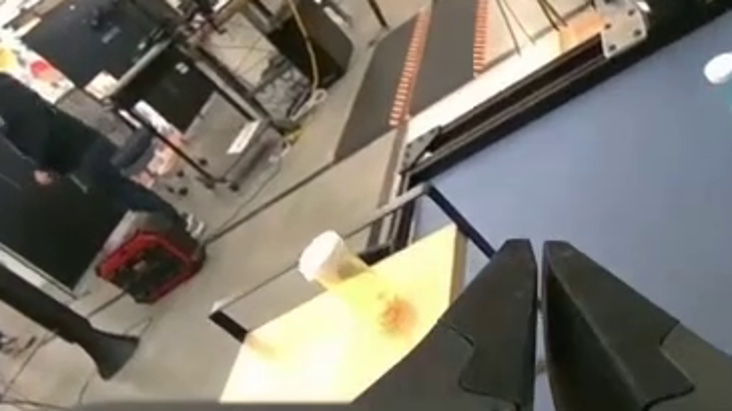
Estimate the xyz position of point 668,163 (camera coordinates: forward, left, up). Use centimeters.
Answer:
(50.8, -25.2, 3.4)

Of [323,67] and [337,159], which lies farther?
[323,67]

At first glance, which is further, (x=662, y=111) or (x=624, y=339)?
(x=662, y=111)

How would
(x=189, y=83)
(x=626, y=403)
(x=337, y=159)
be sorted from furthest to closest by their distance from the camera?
(x=189, y=83)
(x=337, y=159)
(x=626, y=403)

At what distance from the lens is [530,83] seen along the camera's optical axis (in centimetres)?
73.9

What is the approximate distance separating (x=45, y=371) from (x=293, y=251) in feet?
6.548

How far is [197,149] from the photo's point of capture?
4384 mm

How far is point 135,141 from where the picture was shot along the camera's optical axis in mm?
4141

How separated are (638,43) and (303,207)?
280.0 centimetres

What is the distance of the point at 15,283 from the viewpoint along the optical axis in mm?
3616

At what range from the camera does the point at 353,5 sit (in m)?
4.686

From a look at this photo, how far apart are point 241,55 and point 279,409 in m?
4.586

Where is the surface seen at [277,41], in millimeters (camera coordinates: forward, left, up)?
(4346, 562, 1084)

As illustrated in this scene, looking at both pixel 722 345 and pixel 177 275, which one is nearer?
pixel 722 345

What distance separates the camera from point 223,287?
11.097ft

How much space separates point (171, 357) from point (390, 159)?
1377 millimetres

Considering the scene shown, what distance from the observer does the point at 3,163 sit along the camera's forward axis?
4.409m

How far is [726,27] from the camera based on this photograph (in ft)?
1.852

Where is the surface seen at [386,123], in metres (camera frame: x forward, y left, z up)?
(3.317, -0.111, 0.421)

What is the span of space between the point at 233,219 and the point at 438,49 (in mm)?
1568

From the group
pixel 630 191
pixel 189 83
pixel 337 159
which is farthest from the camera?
pixel 189 83

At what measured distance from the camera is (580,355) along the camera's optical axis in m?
0.077

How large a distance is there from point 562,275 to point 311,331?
1.183 feet
